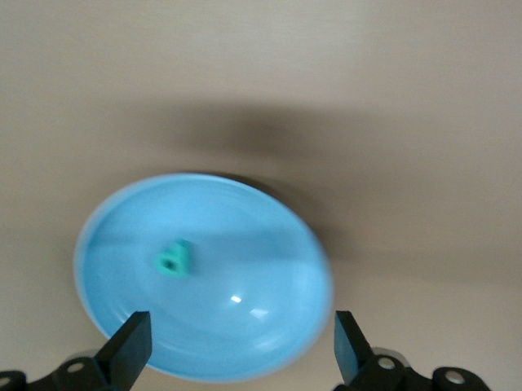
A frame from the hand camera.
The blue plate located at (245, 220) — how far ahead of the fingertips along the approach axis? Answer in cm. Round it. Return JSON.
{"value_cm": 8}
